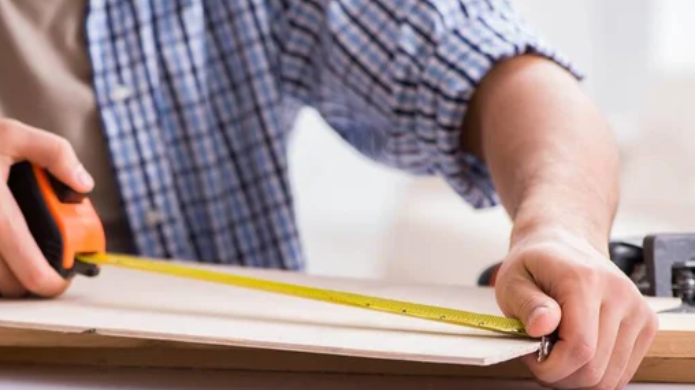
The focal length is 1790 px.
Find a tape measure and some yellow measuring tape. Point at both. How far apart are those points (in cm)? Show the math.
Tape measure: at (86, 253), depth ≈ 133.3 cm
Yellow measuring tape: at (319, 294), depth ≈ 124.6 cm
Offset across the image ≈ 17.5 cm
Depth offset = 133.3 - 124.6 = 8.7 cm
Distance = √(offset across the image² + depth offset²) = √(17.5² + 8.7²) = 19.5 cm
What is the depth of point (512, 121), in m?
1.474
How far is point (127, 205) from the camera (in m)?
1.692
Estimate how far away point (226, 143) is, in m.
1.787
